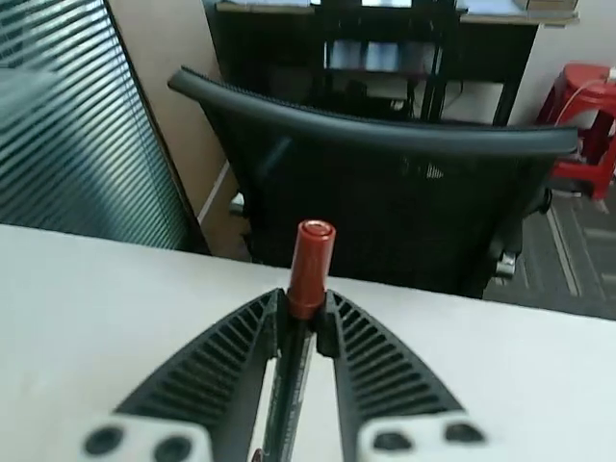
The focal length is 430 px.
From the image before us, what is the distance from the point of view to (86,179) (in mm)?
1035

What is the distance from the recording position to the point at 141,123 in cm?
117.7

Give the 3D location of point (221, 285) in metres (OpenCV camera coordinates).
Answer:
(-0.119, 0.068, 0.542)

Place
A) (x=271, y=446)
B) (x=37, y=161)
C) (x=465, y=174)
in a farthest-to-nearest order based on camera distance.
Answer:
(x=37, y=161) > (x=465, y=174) > (x=271, y=446)

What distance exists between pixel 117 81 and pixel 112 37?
0.102 meters

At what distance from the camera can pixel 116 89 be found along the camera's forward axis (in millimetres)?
1101

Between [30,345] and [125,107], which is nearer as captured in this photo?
[30,345]

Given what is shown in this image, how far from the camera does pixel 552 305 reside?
140.5 centimetres

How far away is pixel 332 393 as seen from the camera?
44.2cm

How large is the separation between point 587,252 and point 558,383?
1.354 meters

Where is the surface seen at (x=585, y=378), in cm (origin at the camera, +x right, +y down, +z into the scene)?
(27.8, 15.3, 45.0)

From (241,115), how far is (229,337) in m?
0.422

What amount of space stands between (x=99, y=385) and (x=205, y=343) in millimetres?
413

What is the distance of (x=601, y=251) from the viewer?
1587 millimetres

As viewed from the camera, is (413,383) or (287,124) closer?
(413,383)

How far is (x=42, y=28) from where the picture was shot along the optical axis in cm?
86.9

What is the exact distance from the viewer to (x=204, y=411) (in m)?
0.086

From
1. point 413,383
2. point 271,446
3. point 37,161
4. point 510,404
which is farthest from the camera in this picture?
point 37,161

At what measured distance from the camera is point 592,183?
1854 millimetres

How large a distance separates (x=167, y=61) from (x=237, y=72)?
0.470m

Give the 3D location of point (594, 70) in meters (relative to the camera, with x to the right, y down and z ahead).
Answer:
(1.179, -0.684, 1.847)

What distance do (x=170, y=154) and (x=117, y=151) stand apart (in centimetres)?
13.3

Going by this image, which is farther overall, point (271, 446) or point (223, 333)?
point (271, 446)
